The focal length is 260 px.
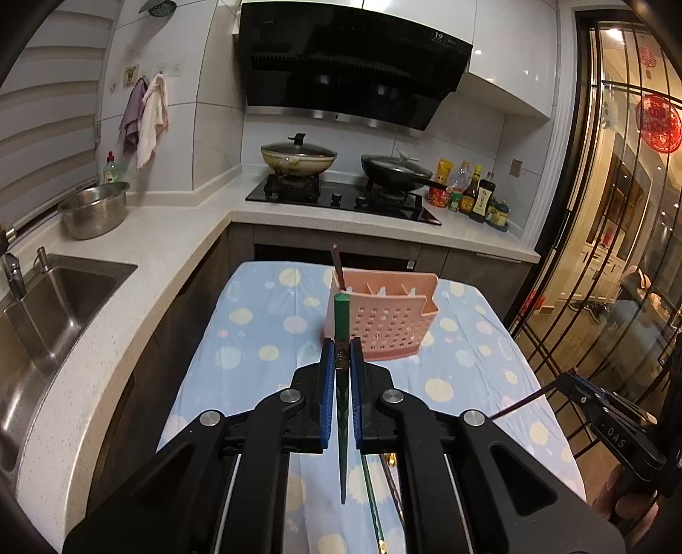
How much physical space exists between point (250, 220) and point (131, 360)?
59.6 centimetres

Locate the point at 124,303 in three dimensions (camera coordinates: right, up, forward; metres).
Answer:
(-0.386, -0.048, 0.346)

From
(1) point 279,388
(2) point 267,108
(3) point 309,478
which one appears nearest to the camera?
(3) point 309,478

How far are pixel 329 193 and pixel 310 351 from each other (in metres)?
0.79

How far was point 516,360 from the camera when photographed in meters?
0.48

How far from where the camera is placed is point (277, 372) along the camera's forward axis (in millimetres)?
385

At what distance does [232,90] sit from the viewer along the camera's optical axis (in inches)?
32.65

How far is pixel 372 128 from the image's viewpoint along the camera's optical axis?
1.18 meters

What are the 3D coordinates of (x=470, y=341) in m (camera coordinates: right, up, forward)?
(0.284, -0.145, 0.519)

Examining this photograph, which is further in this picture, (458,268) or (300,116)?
(300,116)

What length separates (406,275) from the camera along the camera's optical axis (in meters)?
0.43

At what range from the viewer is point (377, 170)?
39.20 inches

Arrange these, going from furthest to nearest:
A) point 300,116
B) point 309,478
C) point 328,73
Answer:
point 300,116 → point 328,73 → point 309,478

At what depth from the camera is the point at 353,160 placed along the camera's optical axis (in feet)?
4.17

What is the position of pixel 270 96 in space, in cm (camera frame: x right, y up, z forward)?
(-33.2, 83.1, 97.4)

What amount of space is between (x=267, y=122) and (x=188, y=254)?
944mm

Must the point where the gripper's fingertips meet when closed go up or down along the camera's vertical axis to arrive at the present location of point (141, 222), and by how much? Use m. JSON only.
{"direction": "up", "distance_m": 0.198}

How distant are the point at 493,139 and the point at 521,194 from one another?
41.7cm

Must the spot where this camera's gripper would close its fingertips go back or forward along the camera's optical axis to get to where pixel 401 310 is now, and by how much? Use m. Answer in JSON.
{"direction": "forward", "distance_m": 0.255}

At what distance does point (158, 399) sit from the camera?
38.1 centimetres

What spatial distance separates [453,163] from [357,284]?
126.0 centimetres

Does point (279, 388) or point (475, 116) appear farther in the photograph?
point (475, 116)

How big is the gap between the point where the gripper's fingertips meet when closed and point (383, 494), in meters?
0.27

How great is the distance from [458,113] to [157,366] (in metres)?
1.65

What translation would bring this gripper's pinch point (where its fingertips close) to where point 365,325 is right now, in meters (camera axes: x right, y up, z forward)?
(0.037, -0.039, 0.261)

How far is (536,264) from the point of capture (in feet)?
3.31

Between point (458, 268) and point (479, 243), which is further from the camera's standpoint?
point (458, 268)
